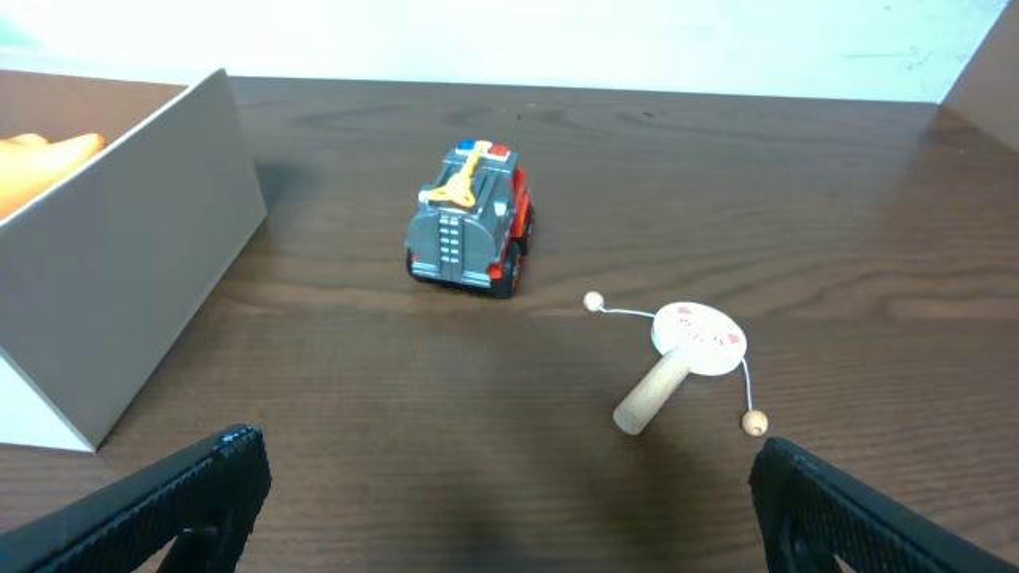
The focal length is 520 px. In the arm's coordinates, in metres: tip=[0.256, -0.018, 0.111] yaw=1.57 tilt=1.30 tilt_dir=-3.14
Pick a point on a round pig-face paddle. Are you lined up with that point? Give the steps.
Round pig-face paddle: pixel (698, 339)
Going straight down, the gripper lands: below the image
Error right in the image ≈ 0.102 m
Error up in the image ≈ 0.140 m
Image right, in the arm's axes = (cos(yaw), sin(yaw)) = (cos(1.57), sin(1.57)) = (0.001, 1.000)
Image up, in the arm's axes = (-sin(yaw), cos(yaw)) = (-1.000, 0.001)
Move = error right × image right + error up × image up = 0.102 × (0.001, 1.000) + 0.140 × (-1.000, 0.001) = (-0.140, 0.102) m
Goal = tip + move = (0.256, -0.018) + (-0.140, 0.102) = (0.116, 0.084) m
Length of the move = √((-0.140)² + 0.102²) = 0.173 m
Lined up (within 0.02 m)? 0.173 ≥ 0.02, so no
